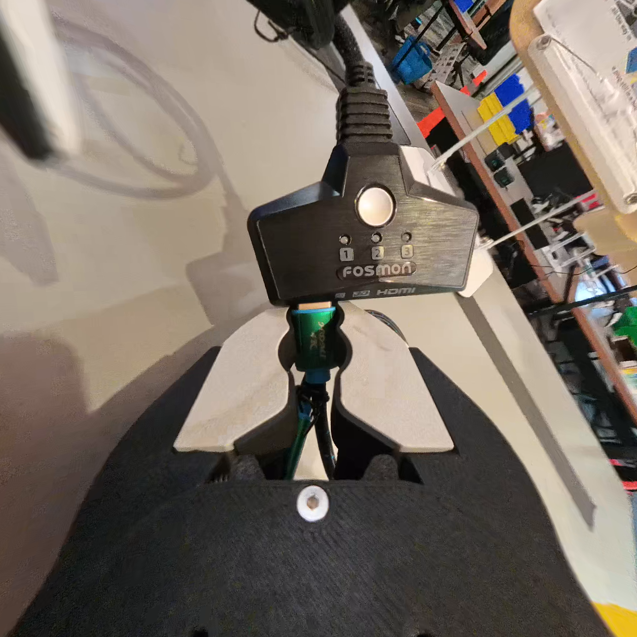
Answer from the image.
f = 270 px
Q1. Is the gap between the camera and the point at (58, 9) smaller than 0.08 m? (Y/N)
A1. N

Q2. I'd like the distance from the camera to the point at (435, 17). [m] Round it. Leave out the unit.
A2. 2.74

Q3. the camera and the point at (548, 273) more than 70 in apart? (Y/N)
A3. N

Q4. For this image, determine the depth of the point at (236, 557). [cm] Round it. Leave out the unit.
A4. 4

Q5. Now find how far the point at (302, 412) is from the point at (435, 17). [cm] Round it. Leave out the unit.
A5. 426

